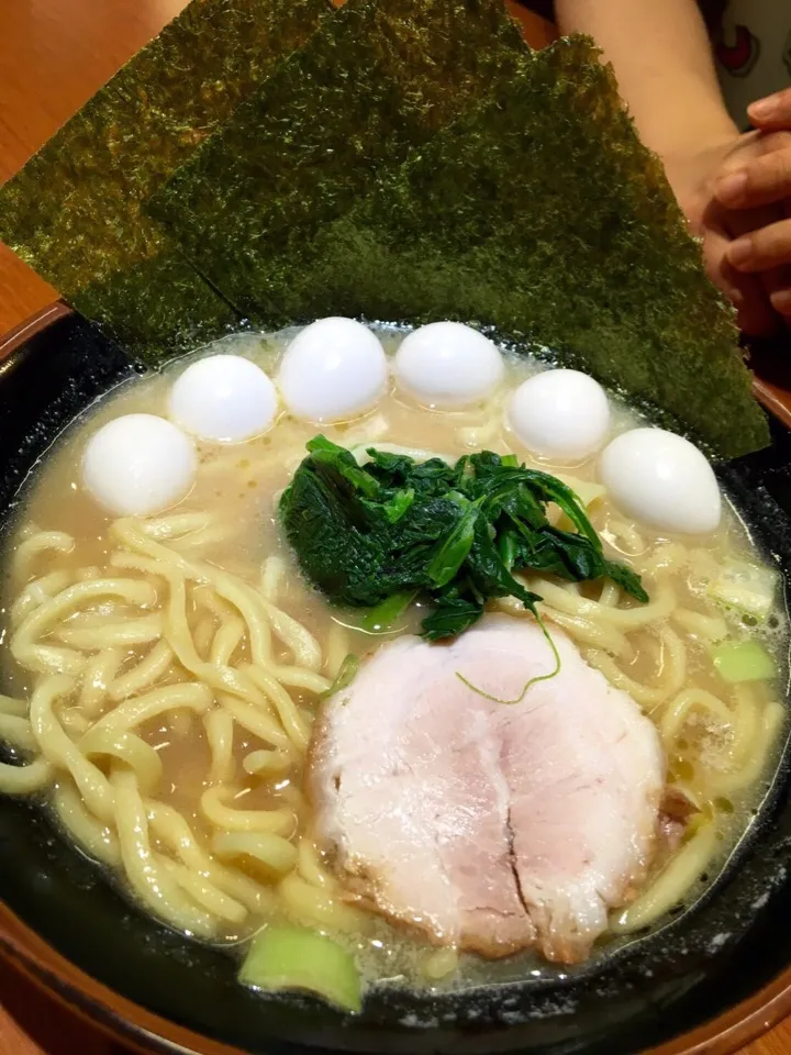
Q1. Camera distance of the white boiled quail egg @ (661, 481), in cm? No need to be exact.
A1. Around 32 centimeters

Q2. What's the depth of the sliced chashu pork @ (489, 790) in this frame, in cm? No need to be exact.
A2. Around 27 centimeters

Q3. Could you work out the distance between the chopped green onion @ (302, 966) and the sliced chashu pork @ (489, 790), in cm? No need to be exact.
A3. Around 5 centimeters

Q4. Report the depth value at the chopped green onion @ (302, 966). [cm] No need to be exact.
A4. Around 24 centimeters

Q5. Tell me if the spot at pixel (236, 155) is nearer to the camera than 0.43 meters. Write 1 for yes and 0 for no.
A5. 1

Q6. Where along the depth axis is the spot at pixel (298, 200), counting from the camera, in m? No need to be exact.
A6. Around 0.35 meters

